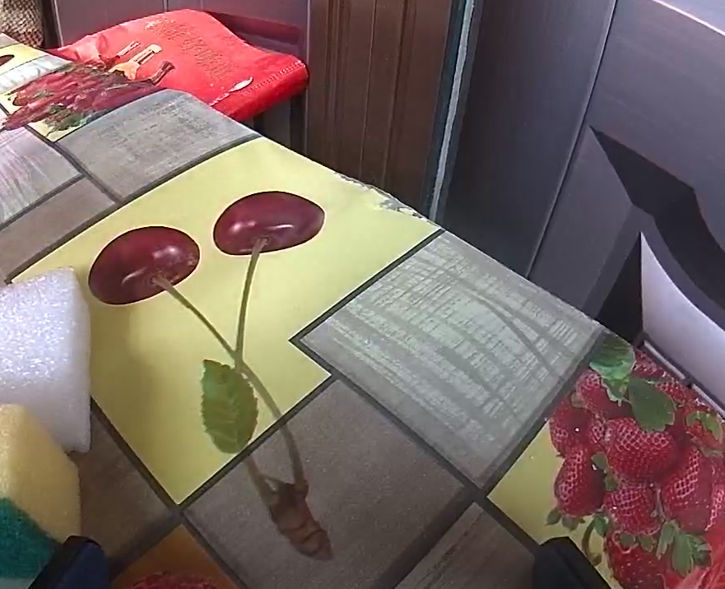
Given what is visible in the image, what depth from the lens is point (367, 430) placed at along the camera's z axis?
12.4 centimetres

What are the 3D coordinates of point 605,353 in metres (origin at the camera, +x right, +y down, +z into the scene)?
(0.077, 0.015, 0.148)

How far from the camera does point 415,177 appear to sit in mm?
343

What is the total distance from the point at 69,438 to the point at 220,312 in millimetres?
59

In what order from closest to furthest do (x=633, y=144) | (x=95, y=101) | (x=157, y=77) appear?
1. (x=95, y=101)
2. (x=633, y=144)
3. (x=157, y=77)

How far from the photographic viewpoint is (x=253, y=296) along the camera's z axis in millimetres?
154

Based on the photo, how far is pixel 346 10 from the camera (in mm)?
305

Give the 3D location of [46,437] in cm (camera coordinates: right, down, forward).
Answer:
(-6.3, 2.6, 8.4)

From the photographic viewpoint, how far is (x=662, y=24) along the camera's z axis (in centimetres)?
27.5

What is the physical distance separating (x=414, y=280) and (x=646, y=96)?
0.923 feet

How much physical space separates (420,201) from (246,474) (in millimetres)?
272

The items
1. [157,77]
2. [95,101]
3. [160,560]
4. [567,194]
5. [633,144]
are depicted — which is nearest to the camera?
[160,560]

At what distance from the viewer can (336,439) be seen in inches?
4.80

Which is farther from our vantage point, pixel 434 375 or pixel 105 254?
pixel 105 254

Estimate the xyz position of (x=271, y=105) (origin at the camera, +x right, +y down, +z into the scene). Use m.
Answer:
(-0.097, -0.217, 0.542)

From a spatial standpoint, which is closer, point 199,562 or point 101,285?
point 199,562

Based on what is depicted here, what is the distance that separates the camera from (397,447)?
122 millimetres

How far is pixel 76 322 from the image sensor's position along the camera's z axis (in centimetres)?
12.3

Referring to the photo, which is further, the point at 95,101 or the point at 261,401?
the point at 95,101

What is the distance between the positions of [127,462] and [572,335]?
13.5 cm

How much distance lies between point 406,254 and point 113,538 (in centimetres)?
12.4

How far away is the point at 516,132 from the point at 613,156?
0.083m

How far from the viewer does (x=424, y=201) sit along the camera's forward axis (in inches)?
13.87
